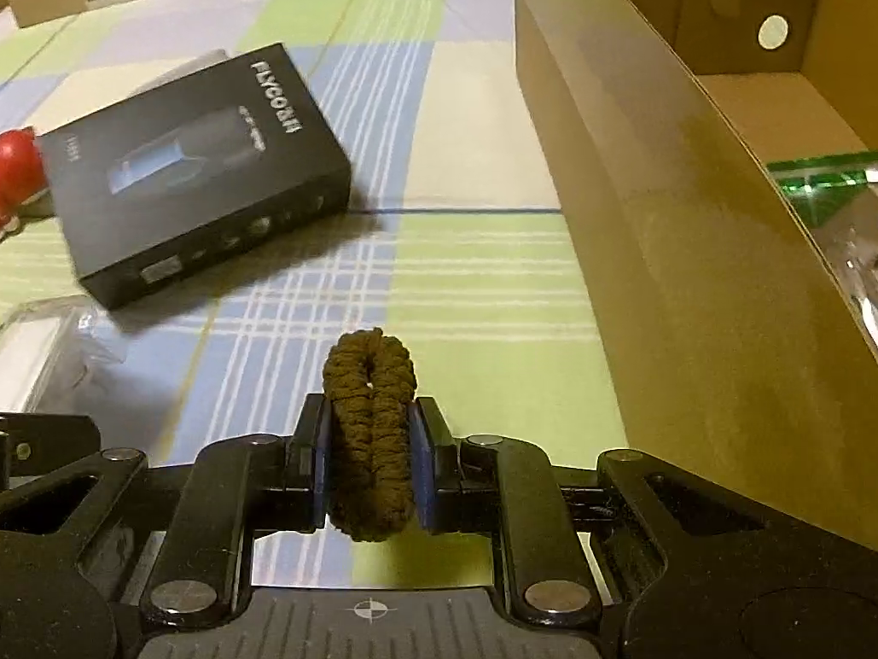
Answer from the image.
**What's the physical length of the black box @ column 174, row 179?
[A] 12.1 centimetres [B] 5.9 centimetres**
A

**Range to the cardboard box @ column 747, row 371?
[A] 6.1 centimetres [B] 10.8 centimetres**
B

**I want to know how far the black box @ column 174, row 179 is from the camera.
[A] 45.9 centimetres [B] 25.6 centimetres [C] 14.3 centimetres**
B

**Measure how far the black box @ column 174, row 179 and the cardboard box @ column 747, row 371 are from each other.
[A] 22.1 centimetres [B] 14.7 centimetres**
A

